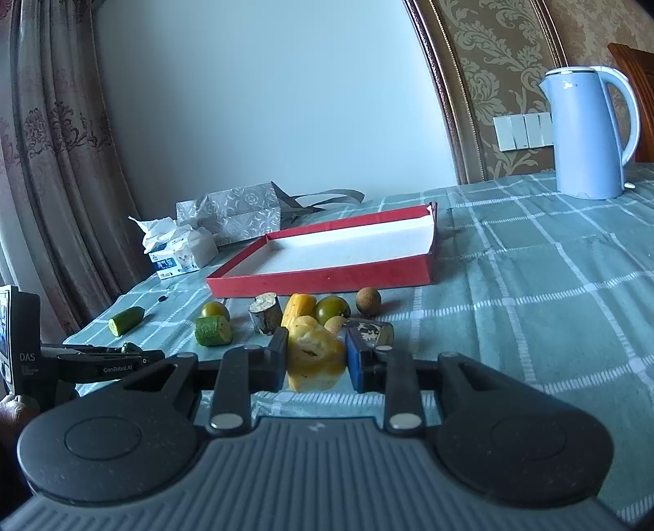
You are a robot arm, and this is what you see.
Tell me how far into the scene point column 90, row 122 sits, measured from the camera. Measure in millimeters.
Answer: 928 mm
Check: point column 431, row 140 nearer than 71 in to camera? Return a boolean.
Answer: true
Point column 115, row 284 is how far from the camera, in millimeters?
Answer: 995 mm
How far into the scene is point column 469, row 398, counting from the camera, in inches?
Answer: 2.4 in
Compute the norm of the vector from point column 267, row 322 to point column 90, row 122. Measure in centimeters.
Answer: 127.9 cm
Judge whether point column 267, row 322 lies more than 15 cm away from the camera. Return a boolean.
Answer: true
